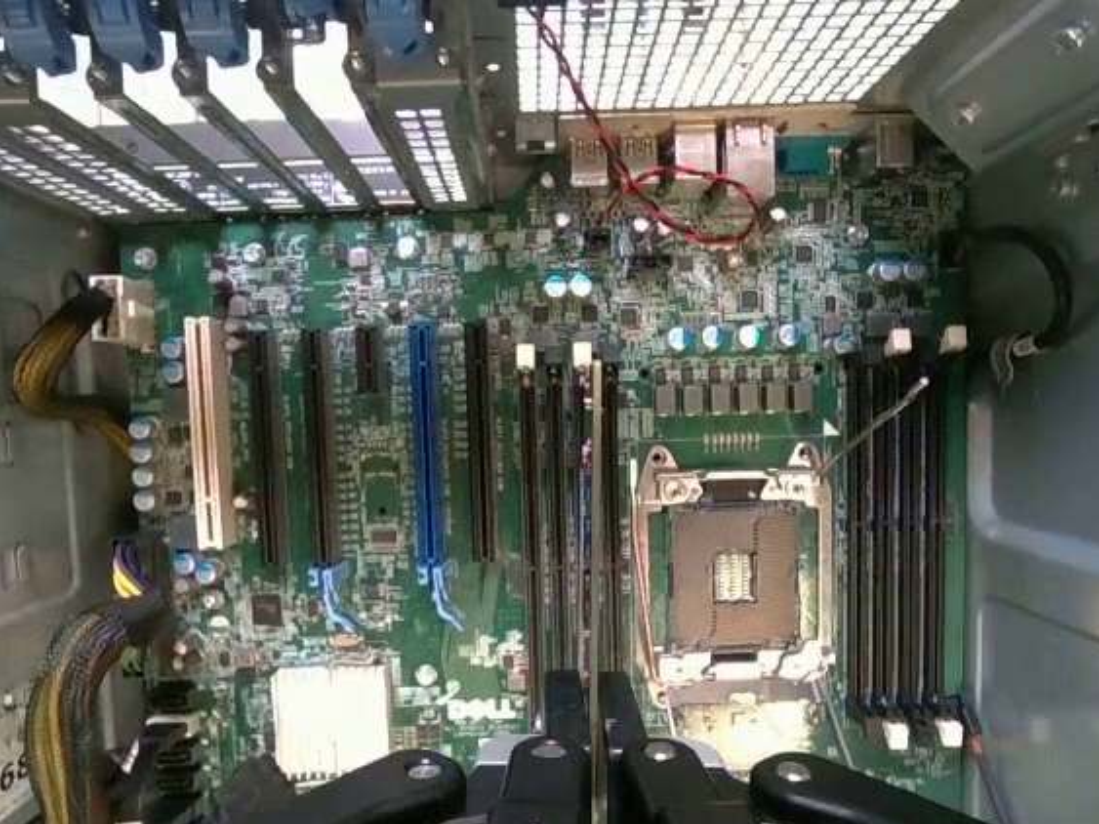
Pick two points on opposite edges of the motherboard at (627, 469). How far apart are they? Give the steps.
Physical span ≈ 32.0 cm
Edge pixels: (136, 466), (963, 472)
Span in pixels = sqrt((963 - 136)^2 + (472 - 466)^2) = 827 px
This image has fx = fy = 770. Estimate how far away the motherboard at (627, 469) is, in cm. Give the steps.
Depth = focal length * physical span / span in pixels = 770 * 32.0 / 827 = 29.8 cm
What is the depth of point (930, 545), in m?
0.295
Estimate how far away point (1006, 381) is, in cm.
27.4
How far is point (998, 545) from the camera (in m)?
0.280
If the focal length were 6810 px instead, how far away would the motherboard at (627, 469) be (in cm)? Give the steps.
Depth = focal length * physical span / span in pixels = 6810 * 32.0 / 827 = 263.5 cm
